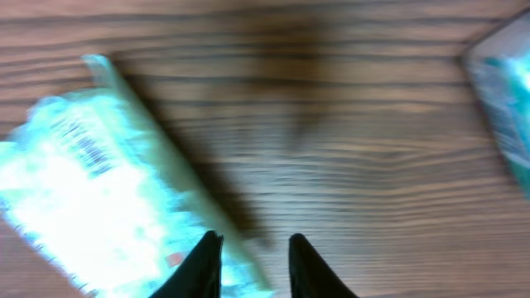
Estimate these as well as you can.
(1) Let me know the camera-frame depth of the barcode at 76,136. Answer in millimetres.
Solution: It's 96 millimetres away.
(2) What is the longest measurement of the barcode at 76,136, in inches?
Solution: It's 0.9 inches long.
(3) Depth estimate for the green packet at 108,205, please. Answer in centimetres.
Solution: It's 10.2 centimetres away.
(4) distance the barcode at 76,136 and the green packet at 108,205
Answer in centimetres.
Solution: Approximately 2.8 centimetres.
